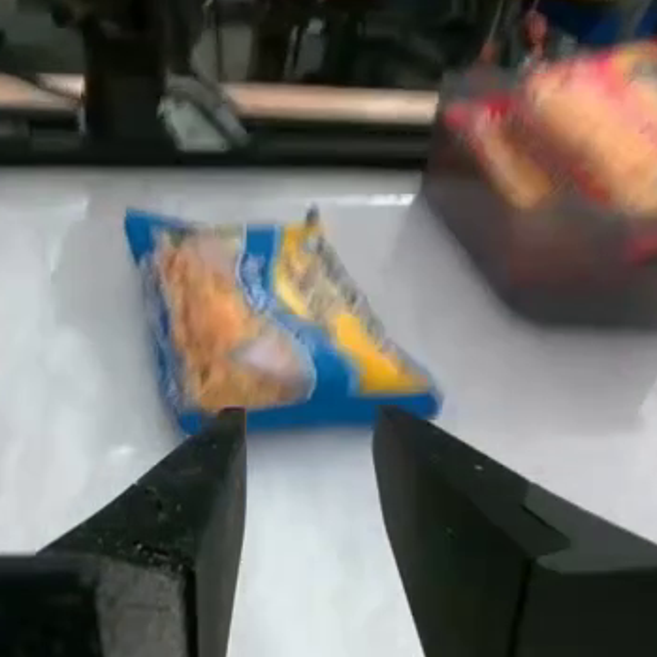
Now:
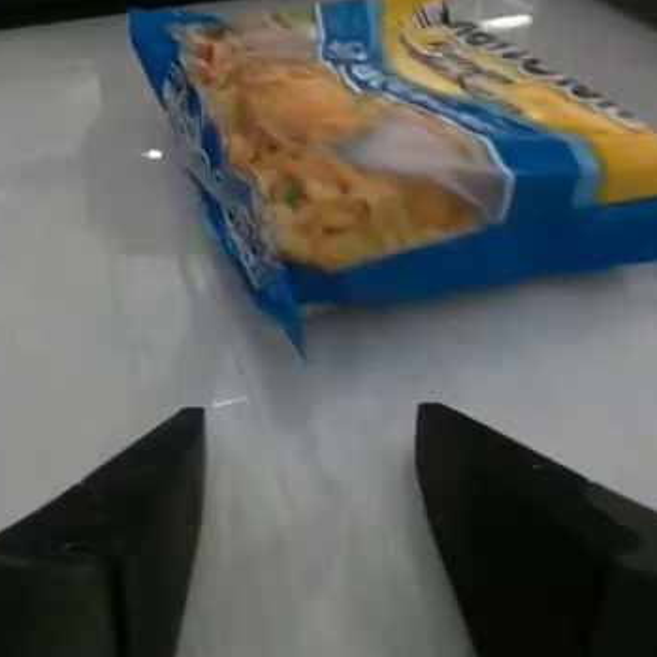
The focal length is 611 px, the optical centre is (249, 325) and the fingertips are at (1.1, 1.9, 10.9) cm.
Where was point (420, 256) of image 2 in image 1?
[265, 413]
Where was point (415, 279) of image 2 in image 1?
[261, 423]
